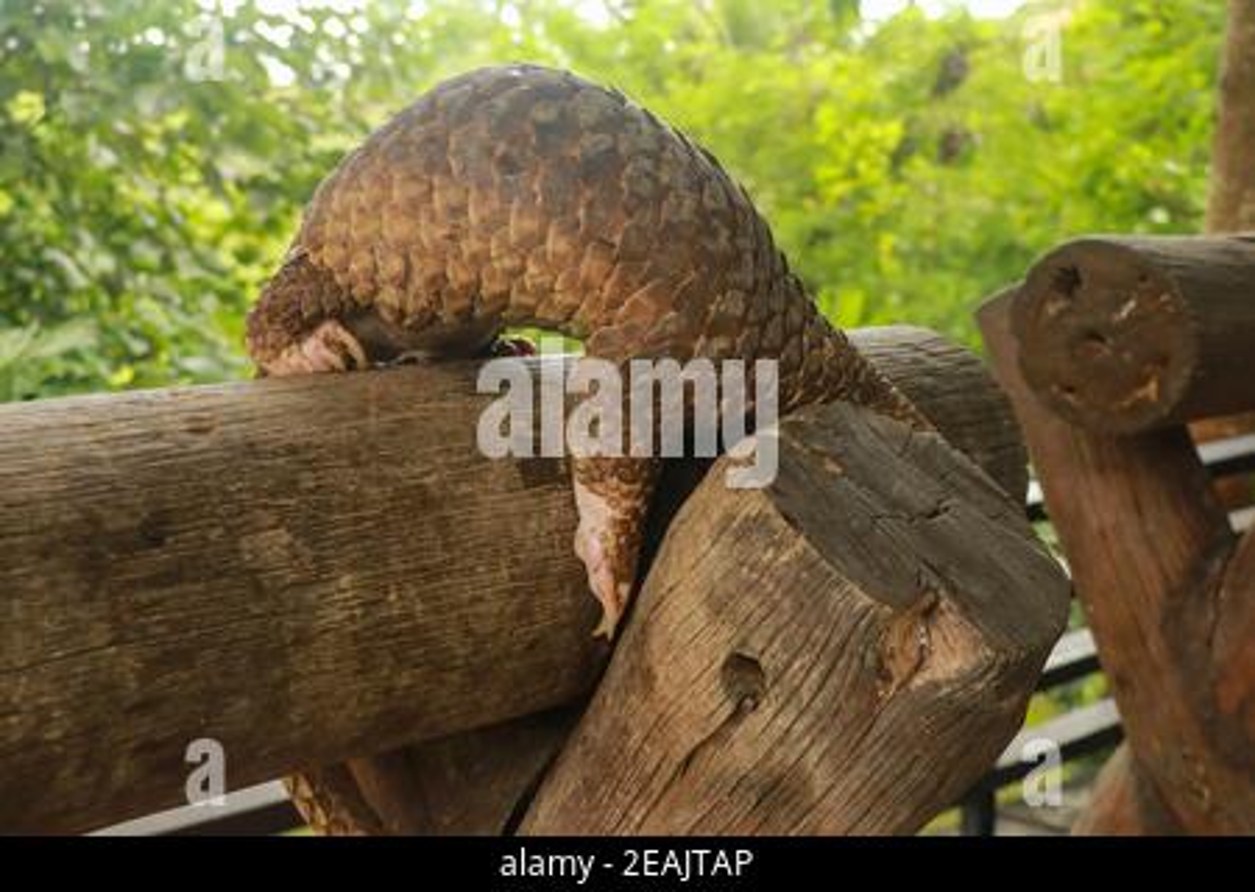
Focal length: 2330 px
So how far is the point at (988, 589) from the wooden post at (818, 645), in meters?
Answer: Around 0.122 m, point to point.
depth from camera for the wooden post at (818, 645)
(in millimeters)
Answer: Its depth is about 1265 mm.
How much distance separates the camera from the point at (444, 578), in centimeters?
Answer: Close to 128.1 cm.
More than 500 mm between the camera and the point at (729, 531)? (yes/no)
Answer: yes
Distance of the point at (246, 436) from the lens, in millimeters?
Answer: Maybe 1255 mm.
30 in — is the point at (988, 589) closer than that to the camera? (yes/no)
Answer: no
